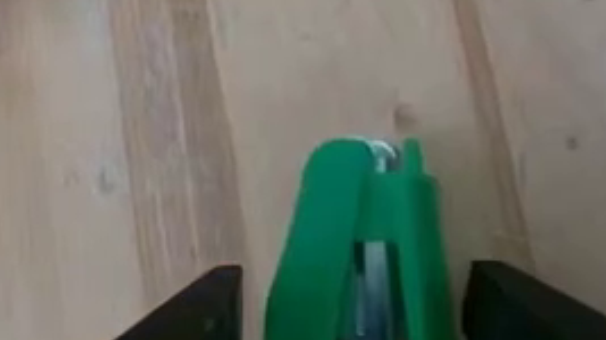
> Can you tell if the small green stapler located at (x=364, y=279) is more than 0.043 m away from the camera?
yes
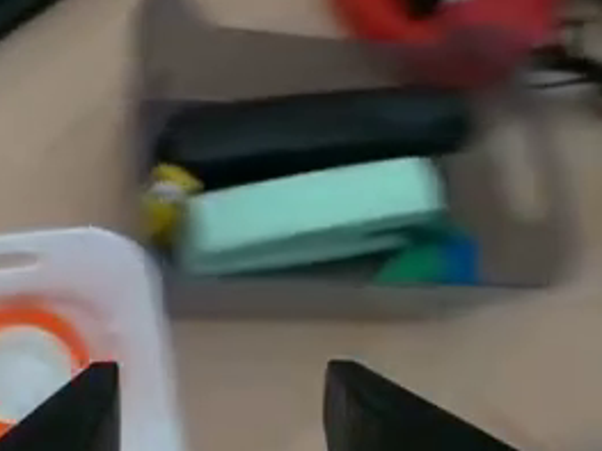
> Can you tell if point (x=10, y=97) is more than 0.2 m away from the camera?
yes
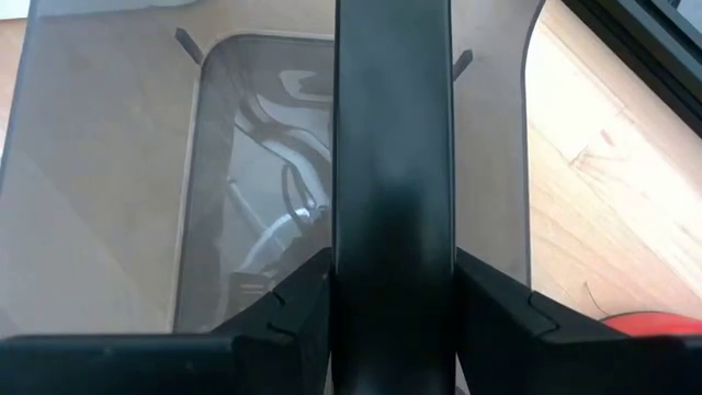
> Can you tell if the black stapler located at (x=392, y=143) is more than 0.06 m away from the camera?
yes
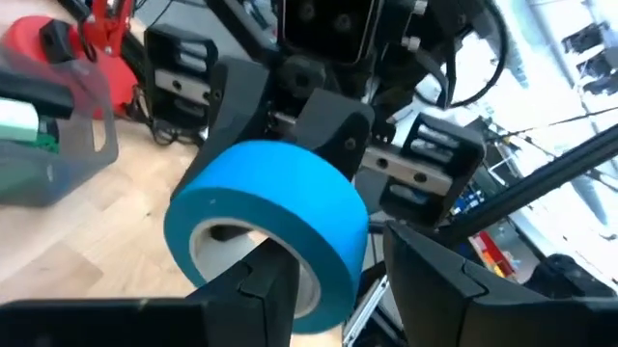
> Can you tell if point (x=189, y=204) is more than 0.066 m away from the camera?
yes
